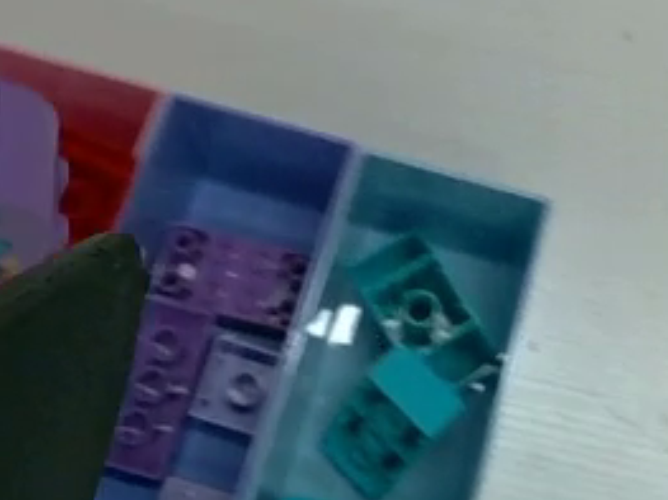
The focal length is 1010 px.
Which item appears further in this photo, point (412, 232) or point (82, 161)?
point (412, 232)

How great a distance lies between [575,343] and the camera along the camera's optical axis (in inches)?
16.42

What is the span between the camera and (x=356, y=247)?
416 millimetres

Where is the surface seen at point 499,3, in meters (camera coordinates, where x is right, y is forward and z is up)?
(0.077, 0.460, 0.116)

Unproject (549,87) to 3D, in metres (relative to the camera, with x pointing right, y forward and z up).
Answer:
(0.098, 0.447, 0.074)

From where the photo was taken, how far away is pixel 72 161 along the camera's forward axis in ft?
1.281

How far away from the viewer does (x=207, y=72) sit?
1.503 feet

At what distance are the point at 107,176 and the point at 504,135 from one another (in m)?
0.170

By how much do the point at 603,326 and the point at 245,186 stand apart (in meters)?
0.162

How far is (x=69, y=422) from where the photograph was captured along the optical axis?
130mm

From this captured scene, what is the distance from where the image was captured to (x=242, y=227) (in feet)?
1.423

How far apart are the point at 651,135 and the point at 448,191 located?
119 mm

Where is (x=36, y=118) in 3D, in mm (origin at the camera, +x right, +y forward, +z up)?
(-68, 238, 31)

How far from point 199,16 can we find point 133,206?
5.09 inches

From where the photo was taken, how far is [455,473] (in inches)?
15.69

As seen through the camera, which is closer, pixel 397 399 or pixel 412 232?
pixel 397 399

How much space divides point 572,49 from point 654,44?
1.54 inches

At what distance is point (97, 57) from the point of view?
46.3 centimetres

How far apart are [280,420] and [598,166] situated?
0.184 metres

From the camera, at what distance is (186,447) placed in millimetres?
403

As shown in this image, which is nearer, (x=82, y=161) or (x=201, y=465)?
(x=82, y=161)
